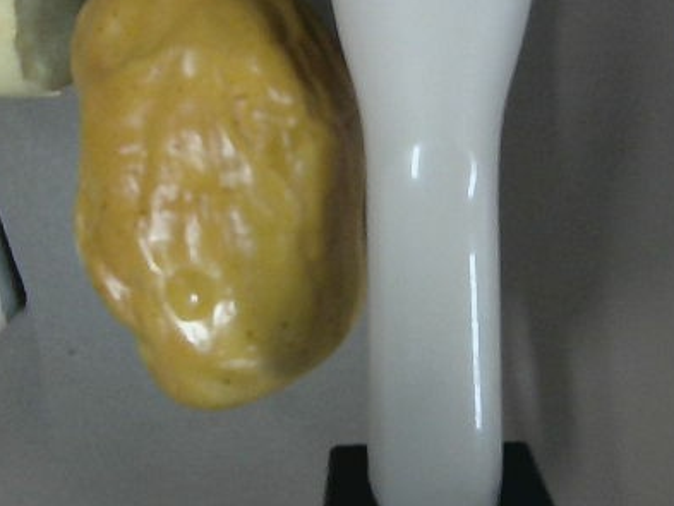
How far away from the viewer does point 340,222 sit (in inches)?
6.05

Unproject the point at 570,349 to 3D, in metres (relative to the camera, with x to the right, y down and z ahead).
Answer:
(0.060, 0.025, 0.204)

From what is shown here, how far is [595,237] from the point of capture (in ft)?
0.640

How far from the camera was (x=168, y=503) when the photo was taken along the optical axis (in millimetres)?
224

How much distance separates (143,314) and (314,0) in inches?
3.23

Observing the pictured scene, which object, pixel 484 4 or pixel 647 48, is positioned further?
pixel 647 48

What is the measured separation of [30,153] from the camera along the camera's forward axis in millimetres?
198

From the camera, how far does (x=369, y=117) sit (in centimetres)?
14.1

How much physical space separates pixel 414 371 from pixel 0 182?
12.0cm

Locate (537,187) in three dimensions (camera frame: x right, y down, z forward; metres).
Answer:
(0.049, -0.016, 0.192)

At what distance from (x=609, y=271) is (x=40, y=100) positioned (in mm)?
146

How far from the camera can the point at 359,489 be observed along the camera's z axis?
140 mm

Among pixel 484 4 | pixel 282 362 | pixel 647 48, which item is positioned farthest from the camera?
pixel 647 48

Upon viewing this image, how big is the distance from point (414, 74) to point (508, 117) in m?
0.058

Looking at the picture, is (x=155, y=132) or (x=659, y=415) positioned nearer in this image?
(x=155, y=132)

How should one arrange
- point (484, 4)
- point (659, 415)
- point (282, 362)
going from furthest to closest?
point (659, 415) > point (282, 362) > point (484, 4)

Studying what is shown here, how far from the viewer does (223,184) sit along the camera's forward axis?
0.478 feet

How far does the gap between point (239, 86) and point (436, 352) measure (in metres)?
0.059

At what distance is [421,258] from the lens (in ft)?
0.457

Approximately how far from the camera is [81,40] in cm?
15.3

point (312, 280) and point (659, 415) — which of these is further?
point (659, 415)

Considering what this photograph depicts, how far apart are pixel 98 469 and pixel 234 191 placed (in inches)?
4.44

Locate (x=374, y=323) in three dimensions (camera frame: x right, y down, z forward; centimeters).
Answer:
(0.7, 1.2, 14.3)
